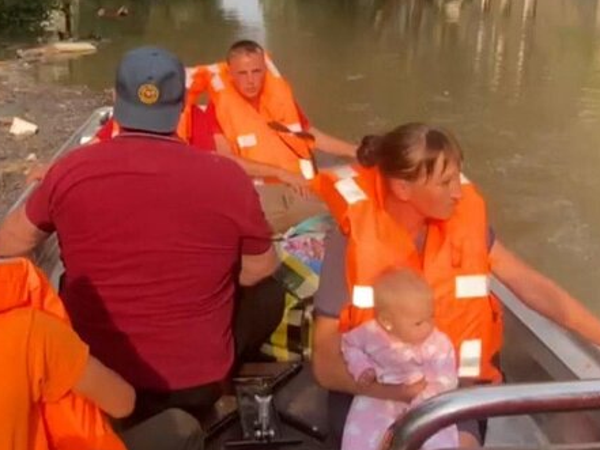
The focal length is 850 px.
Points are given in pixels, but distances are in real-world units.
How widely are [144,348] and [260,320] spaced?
2.58ft

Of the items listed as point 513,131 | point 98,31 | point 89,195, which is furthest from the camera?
point 98,31

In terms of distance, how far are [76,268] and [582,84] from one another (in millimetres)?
11041

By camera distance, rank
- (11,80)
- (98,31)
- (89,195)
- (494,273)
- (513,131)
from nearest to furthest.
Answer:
(89,195), (494,273), (513,131), (11,80), (98,31)

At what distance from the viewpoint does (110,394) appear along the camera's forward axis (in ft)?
6.22

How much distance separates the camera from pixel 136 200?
7.23 feet

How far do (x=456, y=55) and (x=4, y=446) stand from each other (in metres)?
14.0

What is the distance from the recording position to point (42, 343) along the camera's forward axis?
1.66 metres

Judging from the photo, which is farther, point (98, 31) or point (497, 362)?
point (98, 31)

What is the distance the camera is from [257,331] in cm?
313

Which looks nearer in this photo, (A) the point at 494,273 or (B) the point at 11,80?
(A) the point at 494,273

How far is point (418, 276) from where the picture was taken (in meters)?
2.27

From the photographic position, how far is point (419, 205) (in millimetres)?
2386

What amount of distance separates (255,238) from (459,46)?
14147 mm

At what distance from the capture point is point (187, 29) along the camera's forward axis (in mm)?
19462

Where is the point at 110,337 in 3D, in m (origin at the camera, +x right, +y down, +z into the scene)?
(-0.53, 0.31, 2.37)

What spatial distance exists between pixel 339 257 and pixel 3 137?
7166mm

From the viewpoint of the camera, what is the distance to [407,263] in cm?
234

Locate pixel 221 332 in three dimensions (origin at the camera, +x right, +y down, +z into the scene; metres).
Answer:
(-0.23, 0.30, 2.48)

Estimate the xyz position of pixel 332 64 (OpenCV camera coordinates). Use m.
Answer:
(0.53, -2.70, 14.25)

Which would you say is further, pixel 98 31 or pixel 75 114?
pixel 98 31

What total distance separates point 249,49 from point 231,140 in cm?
52

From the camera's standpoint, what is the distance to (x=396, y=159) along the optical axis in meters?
2.33
